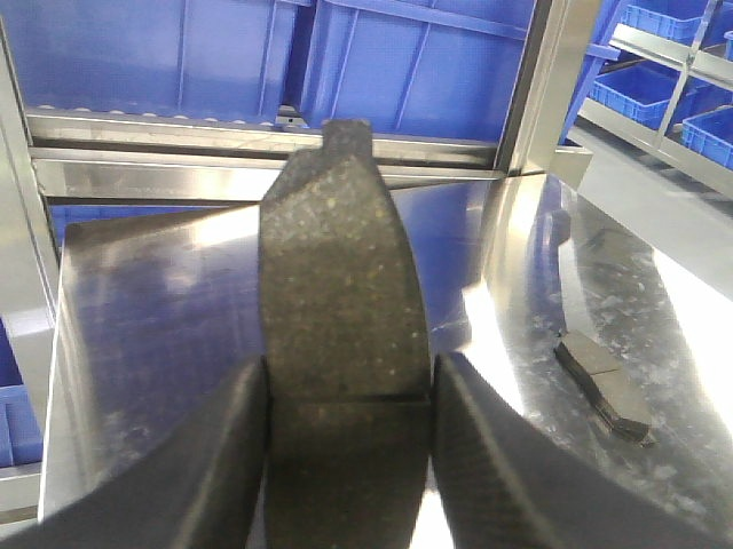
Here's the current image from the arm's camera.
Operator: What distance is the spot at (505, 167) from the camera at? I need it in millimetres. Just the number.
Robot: 788
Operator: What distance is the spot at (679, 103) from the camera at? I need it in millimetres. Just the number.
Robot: 2948
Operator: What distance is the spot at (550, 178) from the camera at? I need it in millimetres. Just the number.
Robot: 788
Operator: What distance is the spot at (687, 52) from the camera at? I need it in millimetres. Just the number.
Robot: 2789
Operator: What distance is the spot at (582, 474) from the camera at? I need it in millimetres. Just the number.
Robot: 77
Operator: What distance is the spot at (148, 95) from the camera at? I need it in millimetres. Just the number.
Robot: 693
